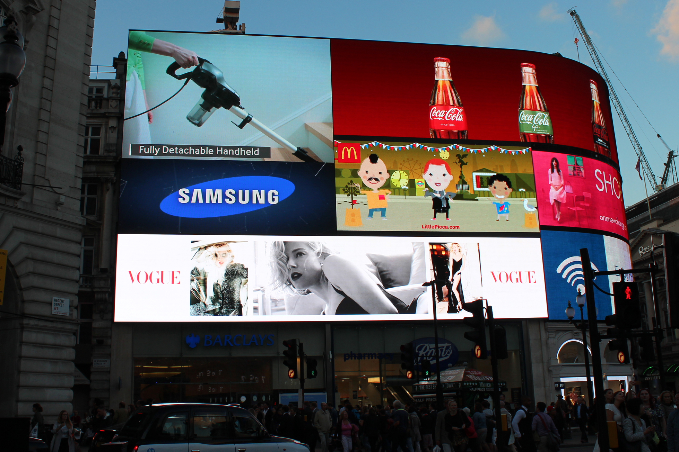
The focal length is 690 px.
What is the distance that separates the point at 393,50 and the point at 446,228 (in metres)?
12.1

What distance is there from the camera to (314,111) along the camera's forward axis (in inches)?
1645

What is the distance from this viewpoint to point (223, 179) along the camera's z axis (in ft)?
129

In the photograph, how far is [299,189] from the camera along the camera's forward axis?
4016 centimetres

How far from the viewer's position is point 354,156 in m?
41.4

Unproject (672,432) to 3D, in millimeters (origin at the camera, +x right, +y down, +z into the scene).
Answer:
(5101, 3154, 10849)

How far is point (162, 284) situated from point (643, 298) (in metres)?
61.4

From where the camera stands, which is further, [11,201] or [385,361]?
[385,361]

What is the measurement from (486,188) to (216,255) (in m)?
17.2

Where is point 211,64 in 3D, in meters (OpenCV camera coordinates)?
(-7.65, -9.71, 41.12)

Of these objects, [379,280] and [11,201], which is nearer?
[11,201]

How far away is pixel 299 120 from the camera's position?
41293 millimetres

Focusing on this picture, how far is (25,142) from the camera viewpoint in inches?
810

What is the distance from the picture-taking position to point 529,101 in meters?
46.1

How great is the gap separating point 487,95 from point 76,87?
29.4 meters

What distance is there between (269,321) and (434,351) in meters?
10.0

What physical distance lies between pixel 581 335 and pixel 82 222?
1289 inches

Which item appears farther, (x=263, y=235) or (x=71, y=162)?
(x=263, y=235)

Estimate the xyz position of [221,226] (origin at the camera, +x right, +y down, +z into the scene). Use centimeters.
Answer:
(-662, 5, 3873)

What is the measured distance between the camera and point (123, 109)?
3937 centimetres

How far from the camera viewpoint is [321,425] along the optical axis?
22.1 metres
